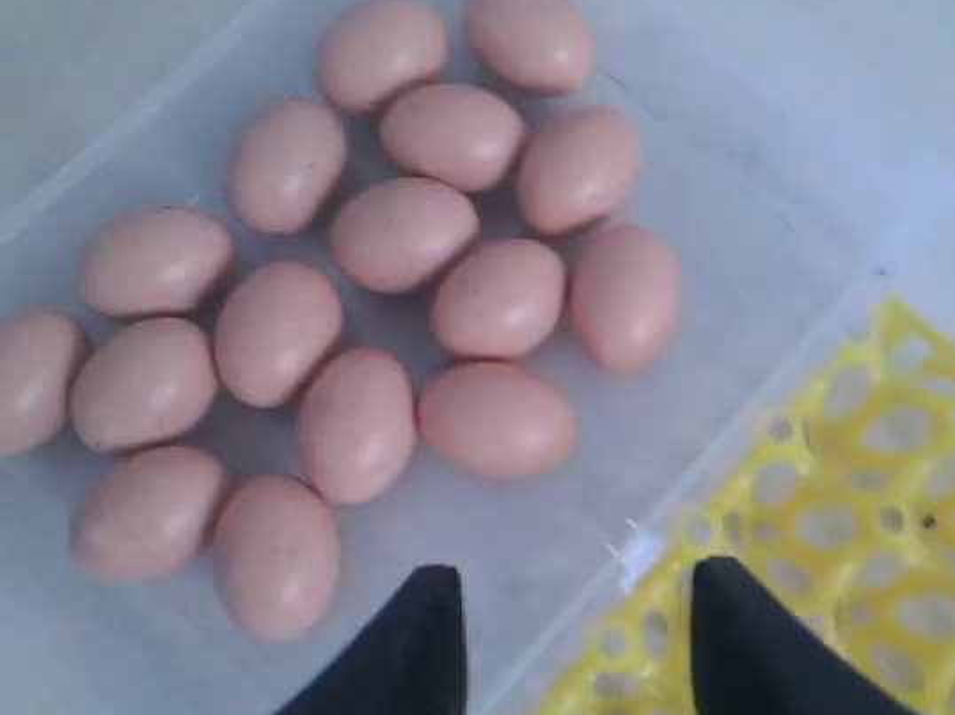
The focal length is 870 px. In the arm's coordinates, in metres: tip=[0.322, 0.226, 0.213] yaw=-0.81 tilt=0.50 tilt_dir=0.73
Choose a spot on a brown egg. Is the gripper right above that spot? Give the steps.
Brown egg: pixel (277, 540)
Where the gripper would land: (547, 550)
Offset right in the image ≈ -0.094 m
Offset up in the image ≈ 0.004 m
Image right, in the arm's axes = (cos(yaw), sin(yaw)) = (cos(-0.81), sin(-0.81)) = (0.689, -0.724)
Image up, in the arm's axes = (-sin(yaw), cos(yaw)) = (0.724, 0.689)
Move = offset right · image right + offset up · image up = -0.094 · (0.689, -0.724) + 0.004 · (0.724, 0.689) = (-0.062, 0.071) m
Goal = tip + move = (0.322, 0.226) + (-0.062, 0.071) = (0.260, 0.297) m
Length of the move = √((-0.062)² + 0.071²) = 0.094 m
Lined up (within 0.02 m)? 0.094 ≥ 0.02, so no
